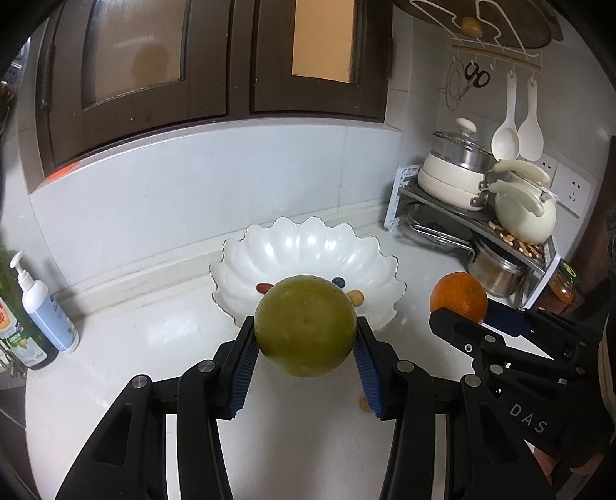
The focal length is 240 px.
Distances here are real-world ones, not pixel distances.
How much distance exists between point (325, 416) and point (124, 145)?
477 millimetres

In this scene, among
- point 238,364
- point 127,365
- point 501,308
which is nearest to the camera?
point 238,364

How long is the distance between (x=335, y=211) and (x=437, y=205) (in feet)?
0.748

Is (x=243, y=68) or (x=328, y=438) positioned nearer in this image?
(x=328, y=438)

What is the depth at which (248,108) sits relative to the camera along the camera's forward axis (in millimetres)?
357

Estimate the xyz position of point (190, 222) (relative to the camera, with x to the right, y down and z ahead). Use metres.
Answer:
(-0.194, -0.066, 0.362)

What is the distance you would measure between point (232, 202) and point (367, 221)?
13.74 inches

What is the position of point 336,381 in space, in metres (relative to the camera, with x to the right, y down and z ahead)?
(0.040, 0.153, 0.273)

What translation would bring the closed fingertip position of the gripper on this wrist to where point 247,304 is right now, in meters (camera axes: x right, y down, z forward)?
(-0.087, 0.030, 0.214)

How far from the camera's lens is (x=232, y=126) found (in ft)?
1.048

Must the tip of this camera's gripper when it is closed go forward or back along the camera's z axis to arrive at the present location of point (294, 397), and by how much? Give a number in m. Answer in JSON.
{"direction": "forward", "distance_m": 0.123}

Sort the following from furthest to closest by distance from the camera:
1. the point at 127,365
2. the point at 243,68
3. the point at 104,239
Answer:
the point at 243,68
the point at 104,239
the point at 127,365

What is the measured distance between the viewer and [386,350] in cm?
8.6

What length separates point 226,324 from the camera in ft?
1.094

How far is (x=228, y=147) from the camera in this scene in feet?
1.072

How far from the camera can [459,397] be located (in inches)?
2.26

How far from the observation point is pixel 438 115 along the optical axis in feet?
1.674

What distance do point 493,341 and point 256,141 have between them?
39.0 centimetres

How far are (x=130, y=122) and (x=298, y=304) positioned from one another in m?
0.409

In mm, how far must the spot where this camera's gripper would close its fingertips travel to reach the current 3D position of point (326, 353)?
43

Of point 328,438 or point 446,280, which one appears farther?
point 328,438

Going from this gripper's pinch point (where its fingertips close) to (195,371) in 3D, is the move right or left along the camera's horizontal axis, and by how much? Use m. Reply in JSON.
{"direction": "left", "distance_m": 0.038}

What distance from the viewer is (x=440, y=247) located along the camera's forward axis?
54.2 centimetres

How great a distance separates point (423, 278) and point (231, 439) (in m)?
0.434

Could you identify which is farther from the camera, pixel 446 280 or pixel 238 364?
pixel 446 280

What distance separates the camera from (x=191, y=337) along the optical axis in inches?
12.14

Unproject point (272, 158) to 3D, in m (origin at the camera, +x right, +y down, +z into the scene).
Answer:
(-0.056, -0.177, 0.379)
